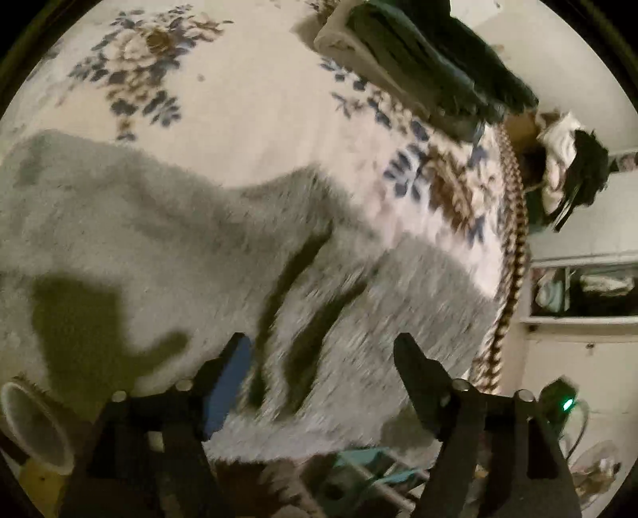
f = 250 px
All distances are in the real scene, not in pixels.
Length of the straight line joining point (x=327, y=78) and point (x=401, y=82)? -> 4.7 inches
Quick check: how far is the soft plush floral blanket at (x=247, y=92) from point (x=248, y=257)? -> 6.6 inches
